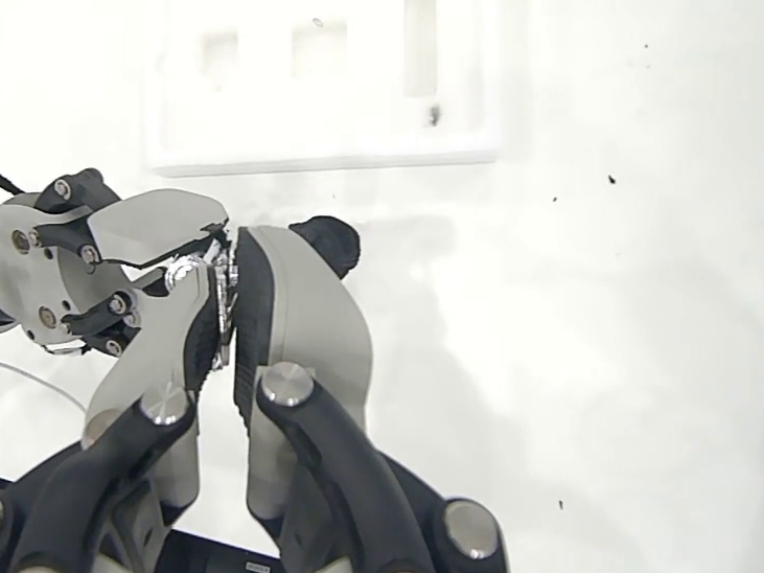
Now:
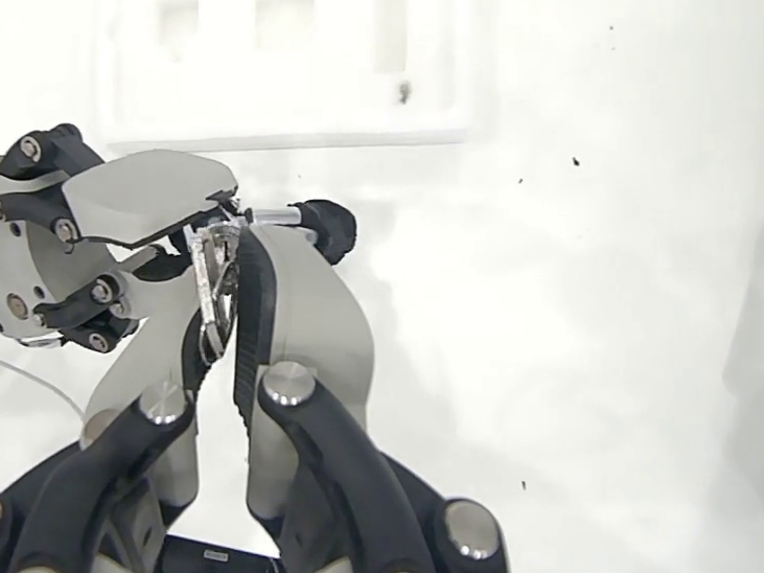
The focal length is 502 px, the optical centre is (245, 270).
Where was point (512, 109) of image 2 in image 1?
[544, 128]
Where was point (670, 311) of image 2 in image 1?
[711, 330]
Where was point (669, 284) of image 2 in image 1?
[710, 303]
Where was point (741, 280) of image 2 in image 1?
out of view
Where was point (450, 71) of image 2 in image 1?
[480, 94]
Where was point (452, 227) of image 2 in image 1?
[483, 245]
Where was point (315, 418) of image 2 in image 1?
on the gripper
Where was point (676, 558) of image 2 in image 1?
out of view
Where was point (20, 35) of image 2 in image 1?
[77, 68]
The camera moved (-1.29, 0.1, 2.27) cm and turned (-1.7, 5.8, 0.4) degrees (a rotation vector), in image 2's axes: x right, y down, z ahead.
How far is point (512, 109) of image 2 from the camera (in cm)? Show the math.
Match in image 1: (544, 128)
Lens distortion: too large to triangulate
Depth by eye ~ 39.2 cm
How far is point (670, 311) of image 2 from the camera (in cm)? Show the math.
Match in image 1: (711, 330)
Lens distortion: too large to triangulate
Depth by eye ~ 37.0 cm
